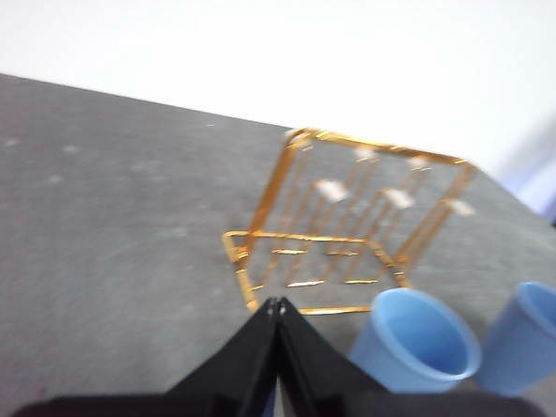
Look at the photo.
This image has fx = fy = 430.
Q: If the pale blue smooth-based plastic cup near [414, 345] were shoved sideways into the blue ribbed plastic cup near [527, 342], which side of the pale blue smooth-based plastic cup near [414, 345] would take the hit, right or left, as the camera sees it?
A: right
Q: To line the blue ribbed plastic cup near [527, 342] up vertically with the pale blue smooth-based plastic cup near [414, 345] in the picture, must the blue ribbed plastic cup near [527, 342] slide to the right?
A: no
